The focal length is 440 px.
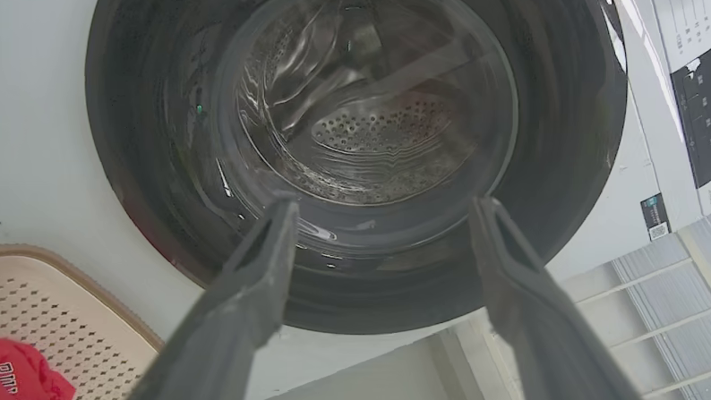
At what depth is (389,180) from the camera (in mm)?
537

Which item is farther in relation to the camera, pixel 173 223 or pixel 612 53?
pixel 173 223

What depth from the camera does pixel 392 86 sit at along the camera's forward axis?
0.467 m

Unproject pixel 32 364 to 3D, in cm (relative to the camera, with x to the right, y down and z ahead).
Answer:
(-36.3, 18.6, 51.9)

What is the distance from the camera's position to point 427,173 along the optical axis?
0.520 meters

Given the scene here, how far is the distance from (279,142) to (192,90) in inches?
4.56

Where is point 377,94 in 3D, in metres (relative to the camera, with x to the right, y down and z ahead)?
(0.024, -0.115, 0.476)

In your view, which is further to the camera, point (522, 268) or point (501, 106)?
point (501, 106)

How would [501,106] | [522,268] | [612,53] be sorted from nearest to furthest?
[522,268] → [612,53] → [501,106]

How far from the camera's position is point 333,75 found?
467mm

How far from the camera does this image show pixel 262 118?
49.6 centimetres

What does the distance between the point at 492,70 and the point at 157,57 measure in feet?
1.000

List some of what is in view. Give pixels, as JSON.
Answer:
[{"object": "door", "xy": [358, 100]}]

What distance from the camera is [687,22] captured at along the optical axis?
1.240 feet

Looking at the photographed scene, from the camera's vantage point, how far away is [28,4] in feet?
1.295

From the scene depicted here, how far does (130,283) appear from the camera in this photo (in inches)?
22.42

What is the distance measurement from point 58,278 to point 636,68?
62.9 cm

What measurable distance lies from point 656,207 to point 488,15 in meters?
0.308
